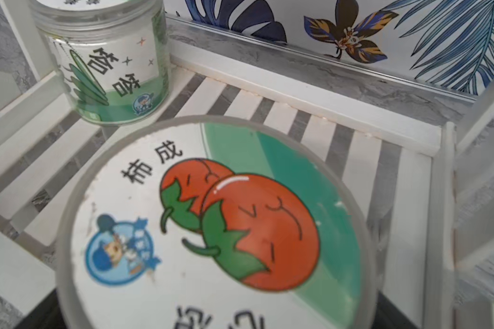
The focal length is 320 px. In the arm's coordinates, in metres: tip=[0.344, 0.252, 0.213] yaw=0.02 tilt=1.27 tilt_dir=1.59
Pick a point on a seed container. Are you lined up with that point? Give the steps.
Seed container: pixel (215, 248)
Going straight down, the gripper lands at: (219, 299)
Offset right in the image ≈ -0.001 m
Offset up in the image ≈ -0.003 m
Image right, in the arm's axes = (cos(yaw), sin(yaw)) = (cos(0.02), sin(0.02)) = (1.000, 0.020)
Image up, in the arm's axes = (-sin(yaw), cos(yaw)) = (-0.020, 1.000)
Move = offset right · image right + offset up · image up = -0.001 · (1.000, 0.020) + (-0.003) · (-0.020, 1.000) = (-0.001, -0.003) m
New position = tip + move = (0.344, 0.252) + (-0.001, -0.003) = (0.343, 0.249) m
Distance to move = √((-0.001)² + (-0.003)²) = 0.003 m
Lined up (within 0.02 m)? 0.003 < 0.02, so yes
